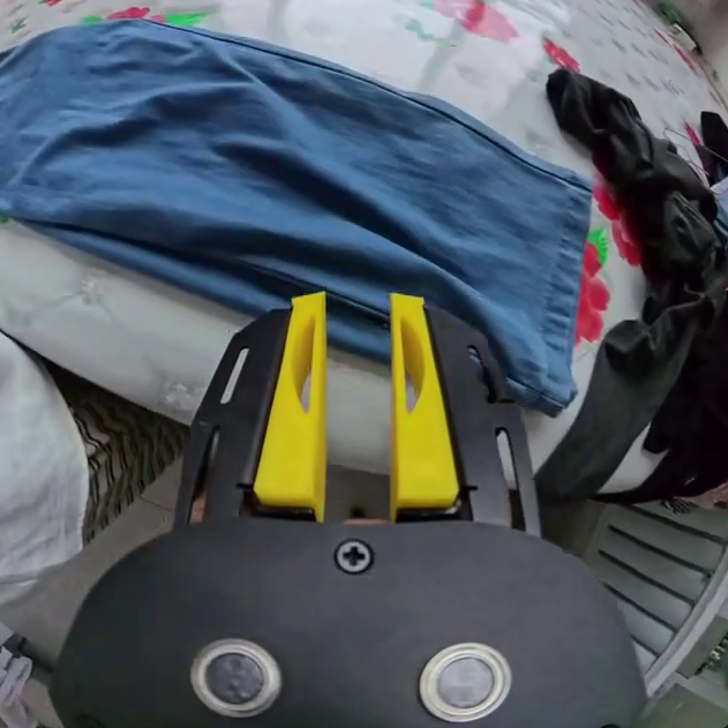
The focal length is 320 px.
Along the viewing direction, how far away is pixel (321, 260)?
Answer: About 18.9 centimeters from the camera.
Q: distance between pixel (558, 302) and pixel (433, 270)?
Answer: I get 11.6 centimeters.
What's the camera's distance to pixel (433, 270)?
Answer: I'd estimate 19.8 centimeters.
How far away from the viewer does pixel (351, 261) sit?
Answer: 19.1 centimeters or so.
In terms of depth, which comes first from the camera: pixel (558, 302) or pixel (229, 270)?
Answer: Pixel (229, 270), it seems.
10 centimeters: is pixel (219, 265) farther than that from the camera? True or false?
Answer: true
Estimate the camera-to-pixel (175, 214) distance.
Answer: I'd estimate 16.4 centimeters.
